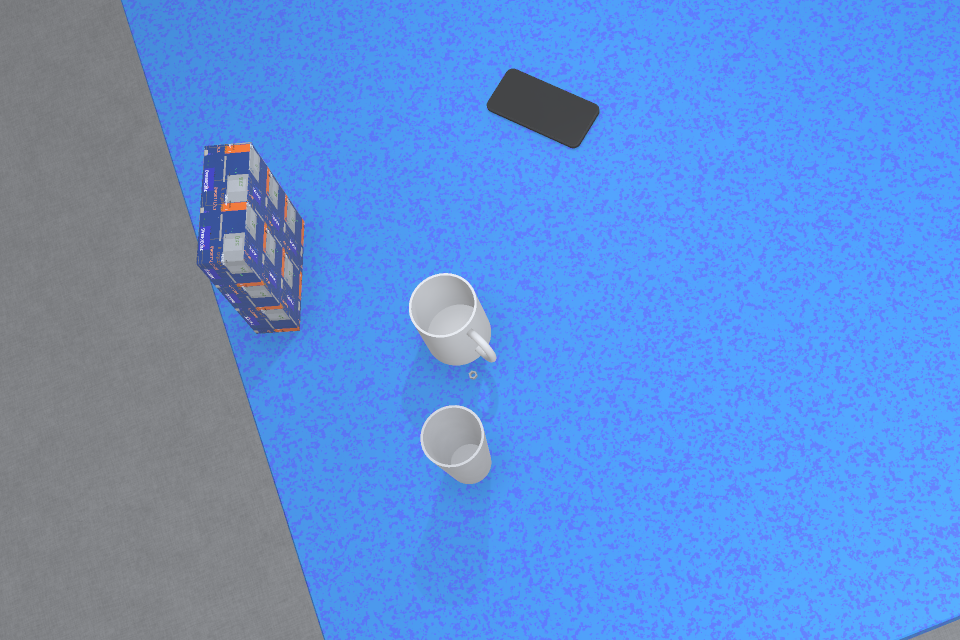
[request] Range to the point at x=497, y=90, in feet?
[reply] Around 7.2 feet.
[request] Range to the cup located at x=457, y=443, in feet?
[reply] Around 6.6 feet.
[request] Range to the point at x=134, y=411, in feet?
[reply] Around 10.3 feet.
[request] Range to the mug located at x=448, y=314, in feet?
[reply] Around 6.9 feet.
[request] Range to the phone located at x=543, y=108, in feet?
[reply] Around 7.1 feet.
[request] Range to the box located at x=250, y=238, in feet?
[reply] Around 6.4 feet.
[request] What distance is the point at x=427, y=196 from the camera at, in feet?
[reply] The depth is 7.1 feet.
